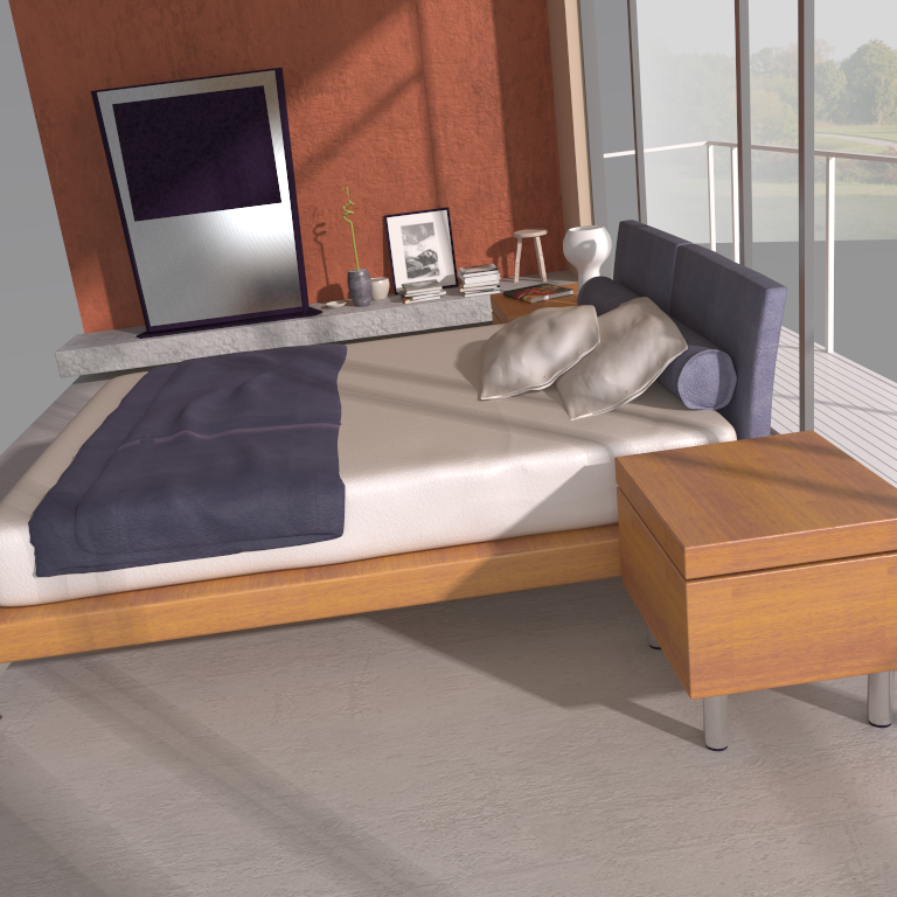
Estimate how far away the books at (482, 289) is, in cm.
708.6
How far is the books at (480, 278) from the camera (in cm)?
708.4
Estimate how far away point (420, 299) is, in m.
7.115
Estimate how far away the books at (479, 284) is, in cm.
709.5
